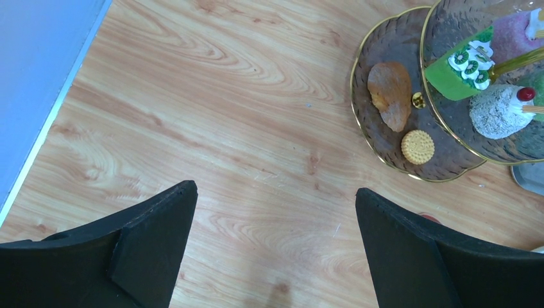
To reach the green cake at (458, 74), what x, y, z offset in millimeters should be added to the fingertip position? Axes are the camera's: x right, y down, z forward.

(168, -95, 103)

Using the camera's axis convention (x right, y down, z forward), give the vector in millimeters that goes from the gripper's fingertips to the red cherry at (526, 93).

(235, -78, 108)

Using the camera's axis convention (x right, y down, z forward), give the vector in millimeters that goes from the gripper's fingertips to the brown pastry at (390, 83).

(154, -117, 223)

